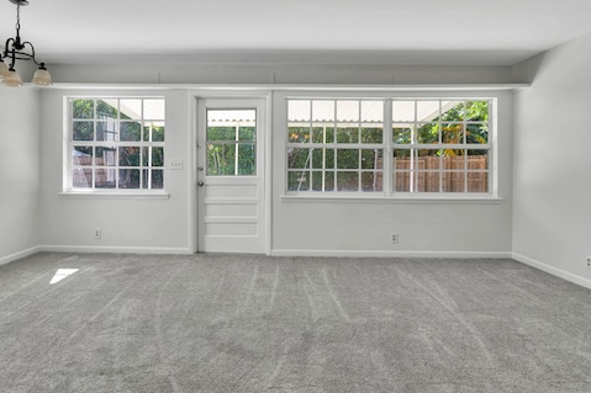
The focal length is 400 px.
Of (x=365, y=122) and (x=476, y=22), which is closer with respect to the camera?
(x=476, y=22)

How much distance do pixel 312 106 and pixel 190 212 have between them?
2.16 m

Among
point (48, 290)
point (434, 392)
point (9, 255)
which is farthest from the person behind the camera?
point (9, 255)

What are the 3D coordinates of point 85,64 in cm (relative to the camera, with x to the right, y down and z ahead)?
(-277, -174, 508)

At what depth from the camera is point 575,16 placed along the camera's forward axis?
143 inches

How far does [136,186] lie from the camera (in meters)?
5.37

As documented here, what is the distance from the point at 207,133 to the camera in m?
5.41

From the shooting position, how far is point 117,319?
2987 millimetres

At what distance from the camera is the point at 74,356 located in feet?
7.84

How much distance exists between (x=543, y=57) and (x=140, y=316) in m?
5.04

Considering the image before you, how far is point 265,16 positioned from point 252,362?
2.88 metres

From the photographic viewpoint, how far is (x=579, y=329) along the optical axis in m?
3.03

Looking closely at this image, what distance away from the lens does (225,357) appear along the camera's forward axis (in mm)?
2434

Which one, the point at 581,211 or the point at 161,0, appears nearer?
the point at 161,0

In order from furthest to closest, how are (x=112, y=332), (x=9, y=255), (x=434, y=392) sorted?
(x=9, y=255) > (x=112, y=332) > (x=434, y=392)

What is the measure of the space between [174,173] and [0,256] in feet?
7.21

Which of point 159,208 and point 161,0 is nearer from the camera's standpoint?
point 161,0

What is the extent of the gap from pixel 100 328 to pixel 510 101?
529 cm

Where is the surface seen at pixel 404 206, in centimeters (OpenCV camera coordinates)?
(141, 12, 536)

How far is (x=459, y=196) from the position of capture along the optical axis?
5438mm

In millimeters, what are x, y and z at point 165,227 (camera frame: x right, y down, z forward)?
(-1733, 406, 5298)

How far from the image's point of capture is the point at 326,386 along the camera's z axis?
2.15 meters

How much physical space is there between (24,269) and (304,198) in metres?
3.36
